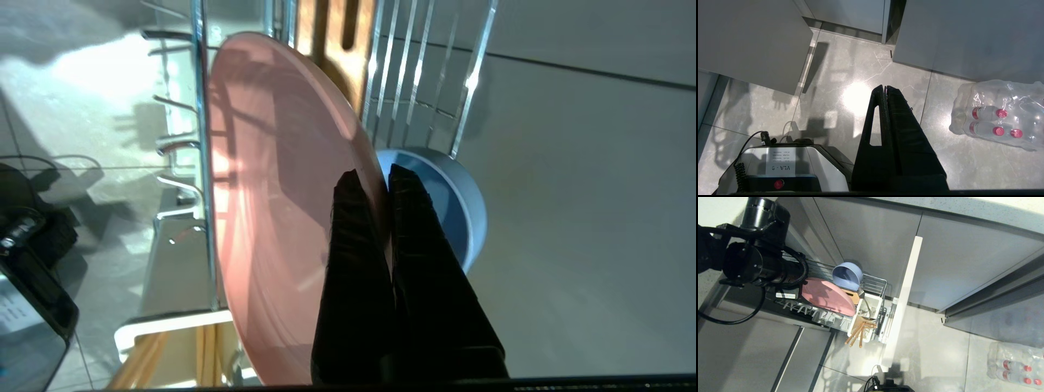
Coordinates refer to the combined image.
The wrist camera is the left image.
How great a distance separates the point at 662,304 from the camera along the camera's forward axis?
0.724 ft

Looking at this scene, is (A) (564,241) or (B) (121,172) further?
(B) (121,172)

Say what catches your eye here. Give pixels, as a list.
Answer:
- bowl [457,202]
- plate [271,191]

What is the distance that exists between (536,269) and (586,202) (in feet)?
0.257

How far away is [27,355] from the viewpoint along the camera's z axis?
576mm

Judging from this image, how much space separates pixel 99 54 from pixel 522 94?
621 millimetres

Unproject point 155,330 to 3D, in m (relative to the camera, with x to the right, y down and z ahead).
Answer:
(-0.128, 0.088, 0.236)

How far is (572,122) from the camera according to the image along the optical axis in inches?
10.64

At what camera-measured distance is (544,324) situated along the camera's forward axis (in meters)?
0.307

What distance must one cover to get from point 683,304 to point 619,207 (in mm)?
67

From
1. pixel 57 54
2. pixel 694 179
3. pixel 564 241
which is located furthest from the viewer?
pixel 57 54

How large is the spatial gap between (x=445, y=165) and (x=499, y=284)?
0.658 feet

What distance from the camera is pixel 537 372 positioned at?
31.8 centimetres

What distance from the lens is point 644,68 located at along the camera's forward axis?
0.727 ft

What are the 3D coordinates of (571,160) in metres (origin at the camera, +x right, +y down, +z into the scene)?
(0.175, -0.030, 0.274)

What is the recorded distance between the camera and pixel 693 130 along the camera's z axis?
201mm

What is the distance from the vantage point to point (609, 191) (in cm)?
24.8

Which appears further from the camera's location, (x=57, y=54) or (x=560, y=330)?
(x=57, y=54)
